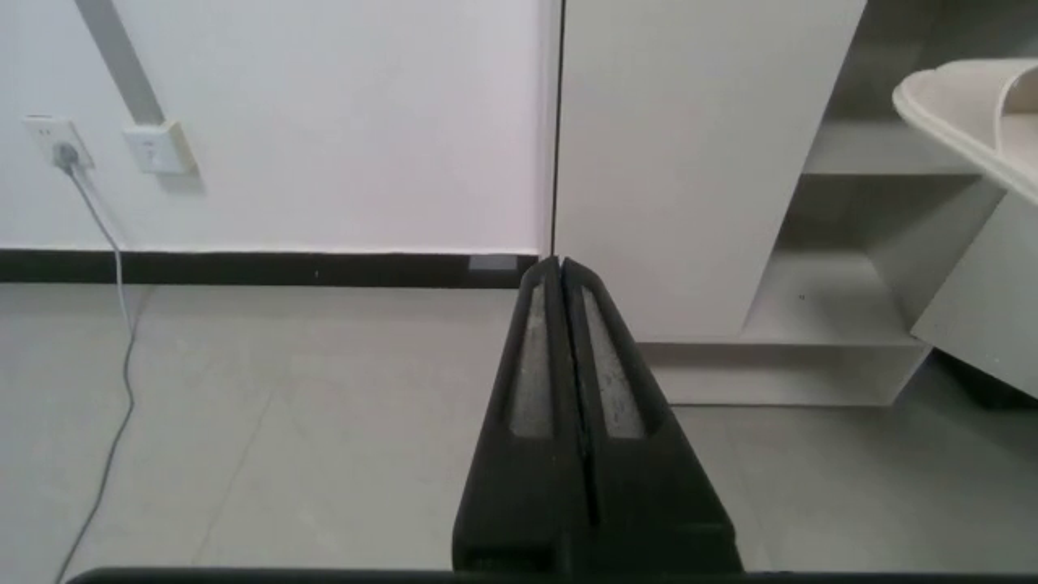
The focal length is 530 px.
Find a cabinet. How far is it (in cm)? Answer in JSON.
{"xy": [698, 146], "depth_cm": 51.5}
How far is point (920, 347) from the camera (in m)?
0.70
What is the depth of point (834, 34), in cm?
45.0
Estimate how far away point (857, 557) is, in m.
0.64
